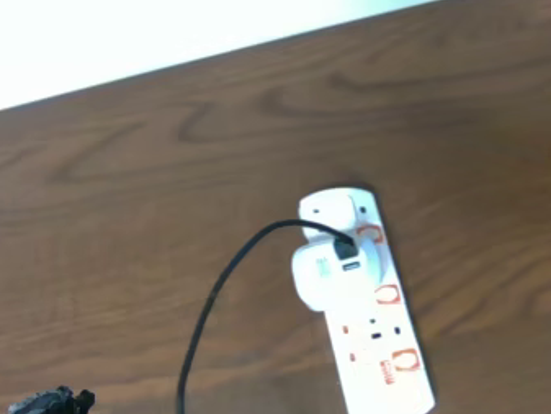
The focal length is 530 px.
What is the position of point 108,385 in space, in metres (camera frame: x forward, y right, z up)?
(0.469, -0.142, -0.154)

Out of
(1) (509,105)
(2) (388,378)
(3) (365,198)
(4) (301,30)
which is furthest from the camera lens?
(4) (301,30)

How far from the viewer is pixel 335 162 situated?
1.689ft

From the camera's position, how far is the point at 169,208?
53.1 centimetres

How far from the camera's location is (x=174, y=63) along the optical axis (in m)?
0.608

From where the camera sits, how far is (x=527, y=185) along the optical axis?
46.8 centimetres

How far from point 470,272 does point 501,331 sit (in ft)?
0.183

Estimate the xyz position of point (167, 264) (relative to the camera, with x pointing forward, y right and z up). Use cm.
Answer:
(50.6, -9.9, -5.4)

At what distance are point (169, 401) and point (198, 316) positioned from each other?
74mm

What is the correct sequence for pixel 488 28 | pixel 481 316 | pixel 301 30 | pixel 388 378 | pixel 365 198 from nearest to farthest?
pixel 388 378 < pixel 481 316 < pixel 365 198 < pixel 488 28 < pixel 301 30

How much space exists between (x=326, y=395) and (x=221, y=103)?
31.5 cm

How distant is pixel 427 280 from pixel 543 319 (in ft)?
0.329

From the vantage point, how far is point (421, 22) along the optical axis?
0.568m

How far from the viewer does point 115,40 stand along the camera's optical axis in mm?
569

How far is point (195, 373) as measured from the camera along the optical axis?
1.498ft

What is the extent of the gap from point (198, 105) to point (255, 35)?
0.328 feet

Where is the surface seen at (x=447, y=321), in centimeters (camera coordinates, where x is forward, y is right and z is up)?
(43.2, 14.5, -9.6)

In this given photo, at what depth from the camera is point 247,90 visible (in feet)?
1.878

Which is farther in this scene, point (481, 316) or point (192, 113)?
point (192, 113)

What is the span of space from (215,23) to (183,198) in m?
0.188

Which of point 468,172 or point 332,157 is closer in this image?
point 468,172

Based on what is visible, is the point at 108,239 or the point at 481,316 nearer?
the point at 481,316

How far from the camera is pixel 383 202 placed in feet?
1.605
